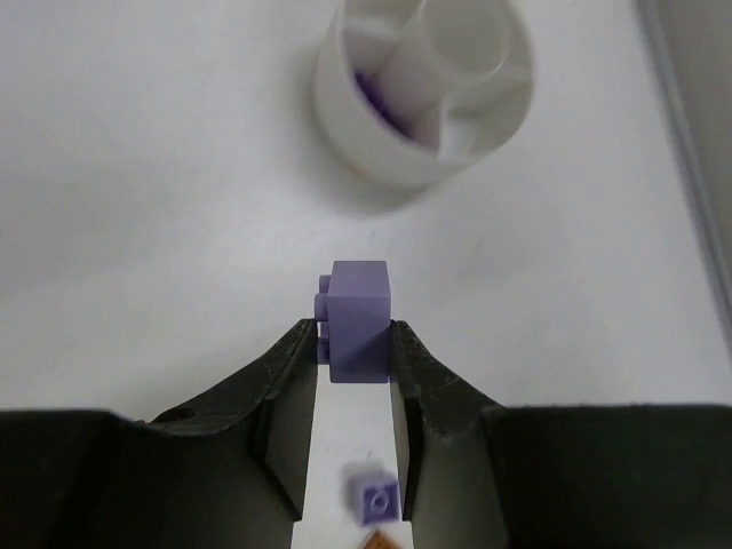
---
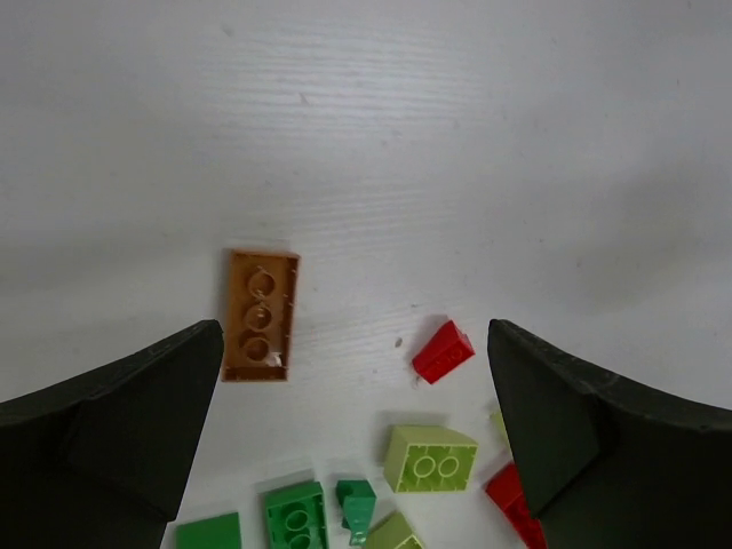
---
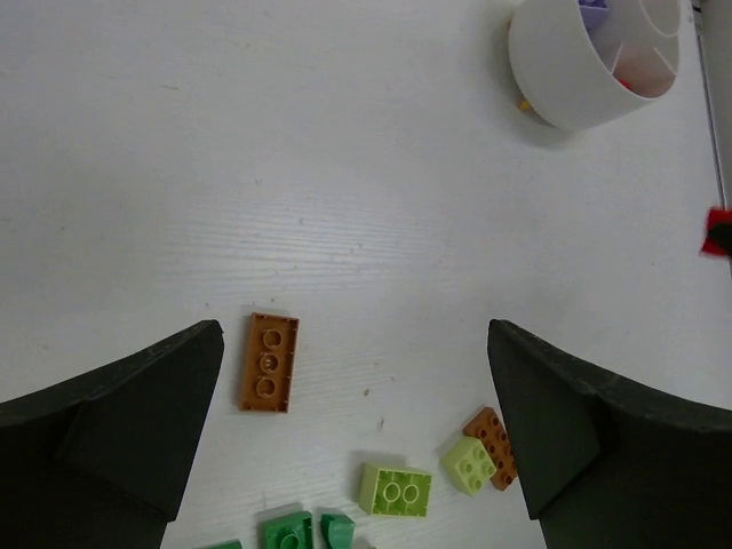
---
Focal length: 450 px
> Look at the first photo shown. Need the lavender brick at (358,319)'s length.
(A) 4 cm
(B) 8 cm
A
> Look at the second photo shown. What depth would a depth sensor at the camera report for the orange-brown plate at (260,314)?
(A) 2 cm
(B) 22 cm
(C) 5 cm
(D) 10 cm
B
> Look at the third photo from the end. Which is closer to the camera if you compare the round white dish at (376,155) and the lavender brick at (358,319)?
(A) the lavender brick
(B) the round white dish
A
